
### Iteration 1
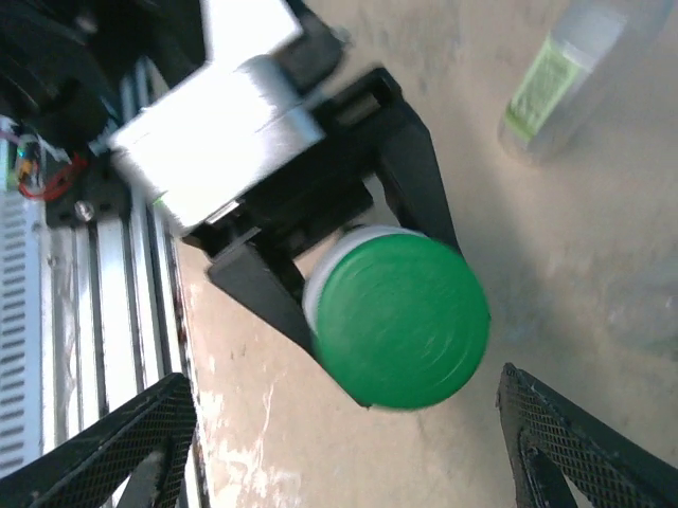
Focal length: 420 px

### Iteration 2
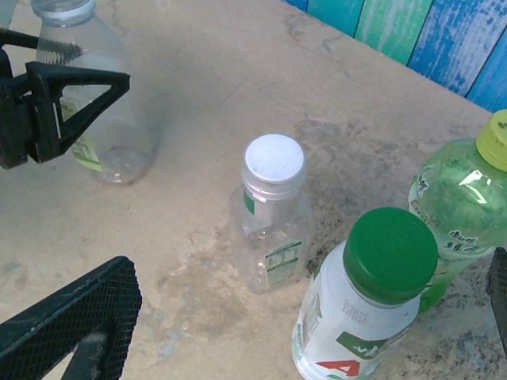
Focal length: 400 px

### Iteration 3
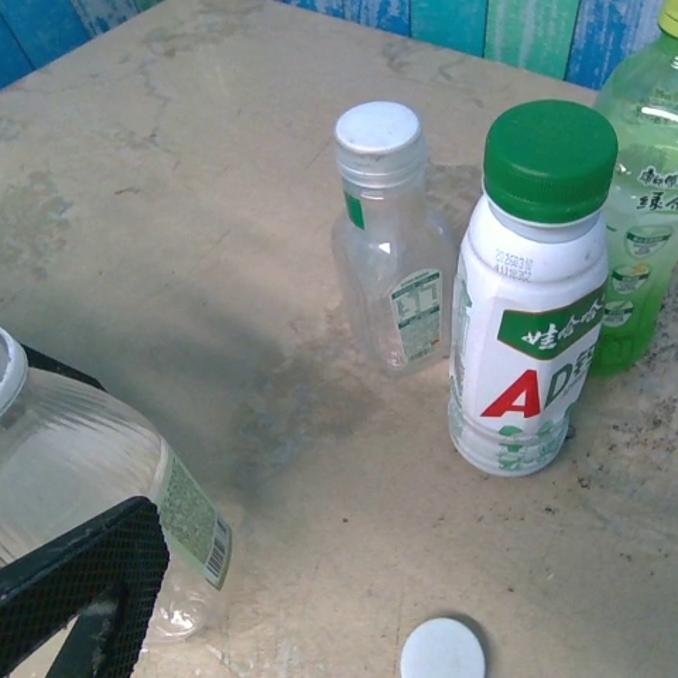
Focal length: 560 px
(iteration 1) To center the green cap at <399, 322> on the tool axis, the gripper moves 12 mm right and 18 mm up.
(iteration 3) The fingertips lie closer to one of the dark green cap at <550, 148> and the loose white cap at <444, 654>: the dark green cap.
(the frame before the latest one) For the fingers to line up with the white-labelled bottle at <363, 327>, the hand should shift 25 mm right.
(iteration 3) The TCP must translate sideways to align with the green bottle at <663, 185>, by 93 mm right.
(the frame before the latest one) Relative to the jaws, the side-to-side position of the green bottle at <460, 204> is 83 mm right.
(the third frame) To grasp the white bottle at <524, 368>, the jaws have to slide right.
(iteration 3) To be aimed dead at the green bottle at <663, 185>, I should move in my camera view up.
